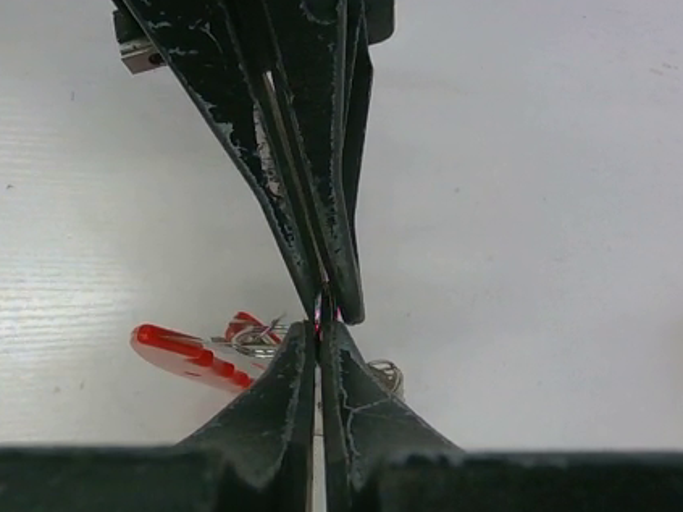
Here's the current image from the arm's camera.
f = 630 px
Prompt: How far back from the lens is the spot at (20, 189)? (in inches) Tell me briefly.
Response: Somewhere near 11.5 inches.

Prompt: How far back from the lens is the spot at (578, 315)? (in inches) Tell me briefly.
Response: Somewhere near 14.1 inches.

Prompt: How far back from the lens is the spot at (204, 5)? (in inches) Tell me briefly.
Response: Somewhere near 4.6 inches.

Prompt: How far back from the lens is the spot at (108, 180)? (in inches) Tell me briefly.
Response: Somewhere near 12.0 inches.

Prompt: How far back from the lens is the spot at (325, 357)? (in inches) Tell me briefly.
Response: Somewhere near 4.6 inches.

